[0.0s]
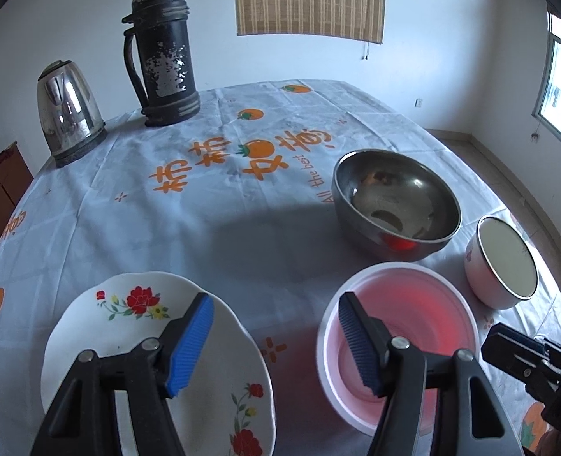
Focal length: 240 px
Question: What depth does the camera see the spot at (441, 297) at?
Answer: 13.7cm

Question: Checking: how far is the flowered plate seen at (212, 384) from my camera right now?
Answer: 12.3cm

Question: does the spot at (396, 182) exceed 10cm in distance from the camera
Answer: Yes

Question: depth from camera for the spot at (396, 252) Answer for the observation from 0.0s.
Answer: 17.4cm

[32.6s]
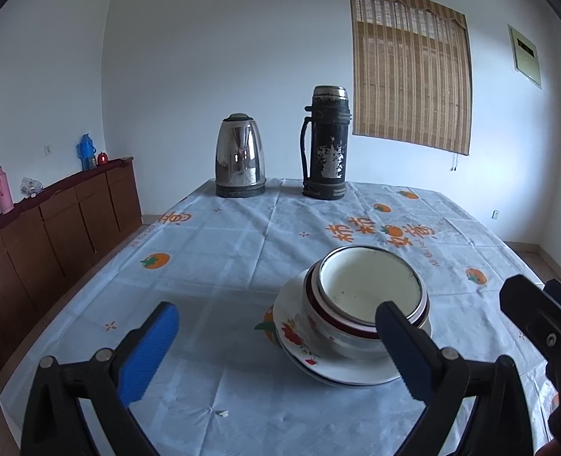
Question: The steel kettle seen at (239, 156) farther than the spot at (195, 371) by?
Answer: 45.9cm

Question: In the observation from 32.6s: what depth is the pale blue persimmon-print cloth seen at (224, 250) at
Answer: 43.0cm

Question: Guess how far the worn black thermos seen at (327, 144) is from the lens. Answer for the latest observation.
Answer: 62.0cm

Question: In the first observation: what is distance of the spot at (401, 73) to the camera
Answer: 167.0cm

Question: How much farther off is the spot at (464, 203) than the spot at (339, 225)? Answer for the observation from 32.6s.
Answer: 130.8cm

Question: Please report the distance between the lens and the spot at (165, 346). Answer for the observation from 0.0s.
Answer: 7.4cm

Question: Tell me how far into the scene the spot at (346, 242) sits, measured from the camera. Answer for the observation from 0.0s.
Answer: 22.7cm

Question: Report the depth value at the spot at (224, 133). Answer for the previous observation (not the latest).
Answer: 38.0cm

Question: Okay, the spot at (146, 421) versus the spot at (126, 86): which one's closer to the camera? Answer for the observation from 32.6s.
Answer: The spot at (146, 421)

